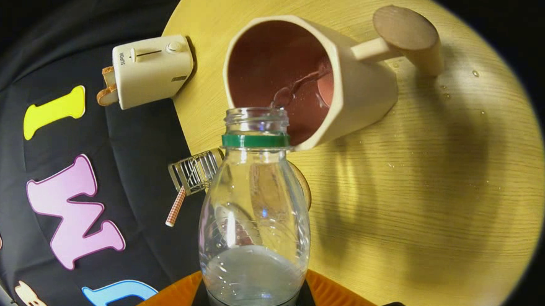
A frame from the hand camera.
For this photo, is the desk at column 412, row 205 or the surface at column 139, row 216 closer to the camera?
Answer: The desk at column 412, row 205
How far off is the striped stick at column 176, row 207 from whoever took this picture?
Answer: 29.6cm
How far do you reckon the desk at column 412, row 205 is from the surface at column 320, row 137?
Answer: 13.9cm
What's the depth to the surface at column 186, row 197?
Answer: 58.7cm
Would you say the surface at column 320, row 137 sits under 7cm away from the camera?
Answer: No
What depth would a depth sensor at the camera report for the surface at column 133, row 298?
Answer: 37.9cm
Depth estimate for the surface at column 299, row 148, please.
Answer: 11.2cm
distance from the striped stick at column 176, row 207 to the surface at column 113, row 297?
Answer: 57.1cm
